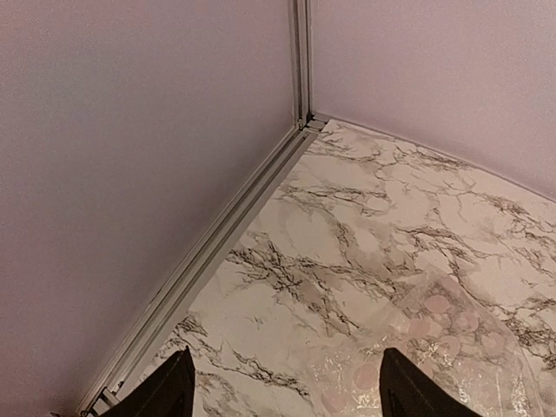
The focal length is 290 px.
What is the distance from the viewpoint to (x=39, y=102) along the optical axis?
17.8 cm

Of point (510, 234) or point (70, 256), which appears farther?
point (510, 234)

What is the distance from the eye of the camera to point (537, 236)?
0.374 meters

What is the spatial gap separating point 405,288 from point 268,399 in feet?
0.719

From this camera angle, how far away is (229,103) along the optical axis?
16.55 inches

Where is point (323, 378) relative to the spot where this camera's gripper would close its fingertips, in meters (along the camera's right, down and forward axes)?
(0.045, 0.133, 0.203)

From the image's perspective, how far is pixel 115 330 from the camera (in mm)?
331

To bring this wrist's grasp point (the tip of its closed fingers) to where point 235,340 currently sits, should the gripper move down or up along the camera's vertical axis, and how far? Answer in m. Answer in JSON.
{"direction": "down", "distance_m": 0.100}

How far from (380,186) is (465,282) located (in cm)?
20.6

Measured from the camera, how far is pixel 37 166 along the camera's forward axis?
0.643ft

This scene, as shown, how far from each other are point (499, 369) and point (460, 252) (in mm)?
179

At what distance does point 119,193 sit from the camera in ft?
0.971

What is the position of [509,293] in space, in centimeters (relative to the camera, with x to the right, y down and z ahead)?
(32.6, 11.4, 32.6)

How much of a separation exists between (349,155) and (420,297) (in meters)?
0.281

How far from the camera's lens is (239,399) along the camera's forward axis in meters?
0.286

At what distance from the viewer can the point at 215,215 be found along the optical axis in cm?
47.0

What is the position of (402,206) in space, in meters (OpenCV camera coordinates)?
(0.187, -0.012, 0.436)

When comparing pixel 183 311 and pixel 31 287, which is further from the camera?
pixel 183 311

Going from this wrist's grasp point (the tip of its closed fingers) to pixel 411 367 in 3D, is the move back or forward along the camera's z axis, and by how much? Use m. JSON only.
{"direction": "back", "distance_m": 0.019}

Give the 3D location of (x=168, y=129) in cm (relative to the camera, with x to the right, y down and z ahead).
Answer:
(-14.1, -10.3, 33.2)

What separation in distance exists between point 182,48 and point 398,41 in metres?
0.359

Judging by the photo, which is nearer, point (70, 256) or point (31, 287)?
point (31, 287)

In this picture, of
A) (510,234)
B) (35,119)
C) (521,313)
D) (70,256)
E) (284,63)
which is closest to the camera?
(35,119)

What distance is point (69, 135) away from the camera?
21.7 cm

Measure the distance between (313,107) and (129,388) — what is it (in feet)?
2.048

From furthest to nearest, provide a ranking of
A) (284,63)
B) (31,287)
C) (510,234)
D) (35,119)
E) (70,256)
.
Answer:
(284,63) > (510,234) > (70,256) > (31,287) > (35,119)

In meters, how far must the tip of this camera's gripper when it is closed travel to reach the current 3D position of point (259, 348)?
0.255
